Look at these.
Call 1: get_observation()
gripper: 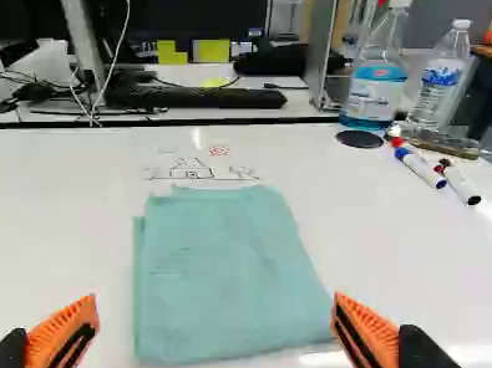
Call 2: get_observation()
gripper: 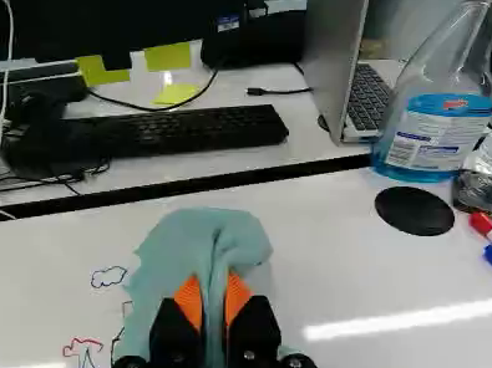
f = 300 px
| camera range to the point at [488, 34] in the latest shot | 36.2 centimeters |
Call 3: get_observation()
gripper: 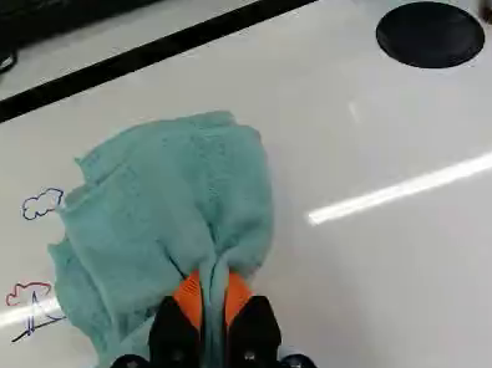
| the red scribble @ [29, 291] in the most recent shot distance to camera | 20.9 centimeters |
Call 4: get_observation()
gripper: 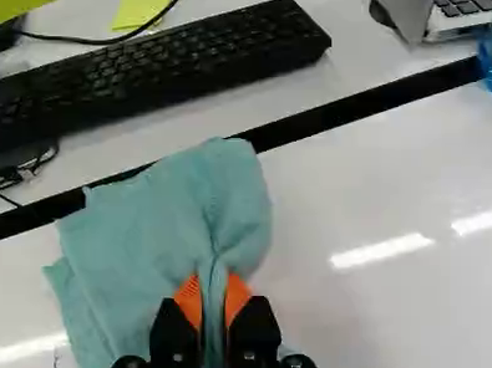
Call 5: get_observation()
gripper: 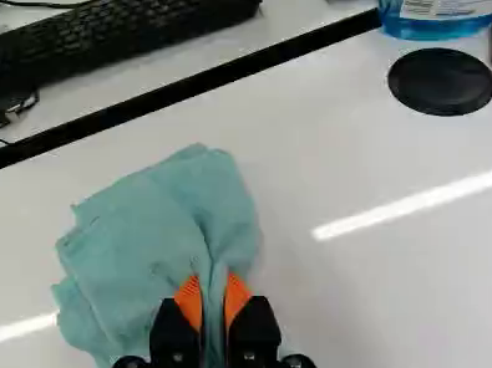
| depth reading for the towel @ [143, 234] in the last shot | 20.0 centimeters |
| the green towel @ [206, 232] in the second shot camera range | 20.4 centimeters |
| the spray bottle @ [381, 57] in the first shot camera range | 65.4 centimeters |
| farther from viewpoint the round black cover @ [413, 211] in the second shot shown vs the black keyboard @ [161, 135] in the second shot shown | the black keyboard |
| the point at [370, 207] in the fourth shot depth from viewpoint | 23.5 centimeters |
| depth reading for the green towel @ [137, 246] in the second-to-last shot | 19.4 centimeters |
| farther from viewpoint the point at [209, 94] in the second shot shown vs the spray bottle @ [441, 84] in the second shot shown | the point at [209, 94] in the second shot shown |
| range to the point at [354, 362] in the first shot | 14.5 centimeters |
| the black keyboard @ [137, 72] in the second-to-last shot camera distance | 30.9 centimeters |
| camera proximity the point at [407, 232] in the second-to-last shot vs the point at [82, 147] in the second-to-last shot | the point at [407, 232] in the second-to-last shot |
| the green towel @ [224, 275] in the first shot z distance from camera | 29.3 centimeters |
